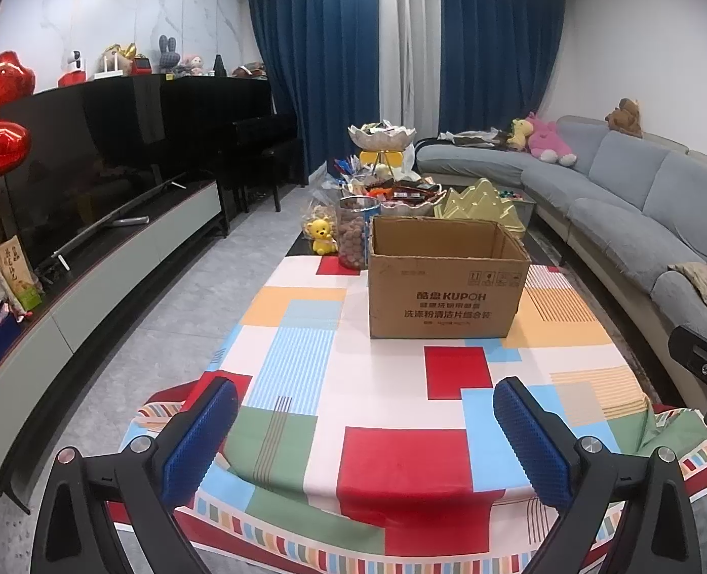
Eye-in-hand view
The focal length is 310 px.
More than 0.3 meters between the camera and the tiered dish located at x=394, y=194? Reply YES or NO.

YES

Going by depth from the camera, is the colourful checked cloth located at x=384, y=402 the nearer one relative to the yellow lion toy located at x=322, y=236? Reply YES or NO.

YES

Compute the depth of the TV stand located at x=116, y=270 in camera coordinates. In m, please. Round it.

0.98

